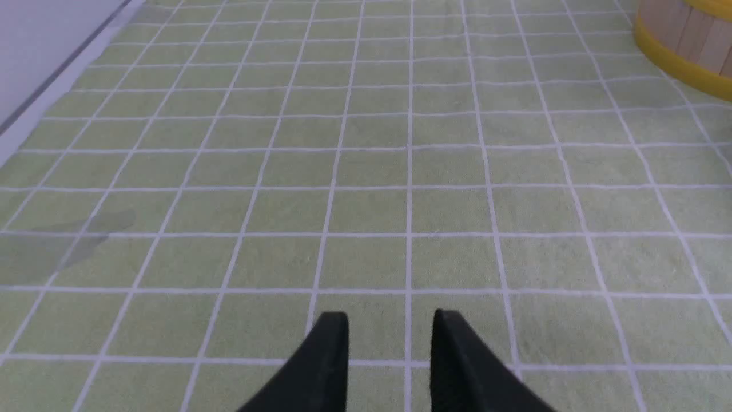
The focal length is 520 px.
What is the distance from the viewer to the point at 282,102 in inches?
16.74

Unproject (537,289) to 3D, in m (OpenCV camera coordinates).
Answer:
(0.090, 0.041, 0.276)

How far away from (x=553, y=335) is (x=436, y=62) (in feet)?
0.909

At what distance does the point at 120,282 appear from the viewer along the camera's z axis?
0.298 m

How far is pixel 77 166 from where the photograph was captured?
381 mm

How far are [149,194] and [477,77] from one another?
0.886ft

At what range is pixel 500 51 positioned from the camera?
1.504ft

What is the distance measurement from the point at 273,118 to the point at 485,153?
168 millimetres

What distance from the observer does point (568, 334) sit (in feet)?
0.838

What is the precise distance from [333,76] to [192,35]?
0.176 m

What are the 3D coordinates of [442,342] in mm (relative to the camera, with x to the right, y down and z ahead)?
(14, 25, 101)

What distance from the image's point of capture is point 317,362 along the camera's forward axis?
0.089 meters

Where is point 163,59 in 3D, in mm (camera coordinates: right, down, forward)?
(-195, -145, 491)

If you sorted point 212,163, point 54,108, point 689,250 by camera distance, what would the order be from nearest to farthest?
point 689,250 → point 212,163 → point 54,108

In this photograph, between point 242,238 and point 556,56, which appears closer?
point 242,238

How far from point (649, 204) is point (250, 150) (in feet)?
0.884

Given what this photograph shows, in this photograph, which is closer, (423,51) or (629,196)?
(629,196)

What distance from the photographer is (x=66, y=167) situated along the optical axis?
38.1cm

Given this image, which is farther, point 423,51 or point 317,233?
point 423,51

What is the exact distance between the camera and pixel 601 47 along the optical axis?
453 millimetres

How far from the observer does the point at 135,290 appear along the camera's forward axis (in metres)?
0.293

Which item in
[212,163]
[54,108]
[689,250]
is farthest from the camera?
[54,108]

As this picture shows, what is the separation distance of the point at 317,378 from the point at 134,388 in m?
0.204
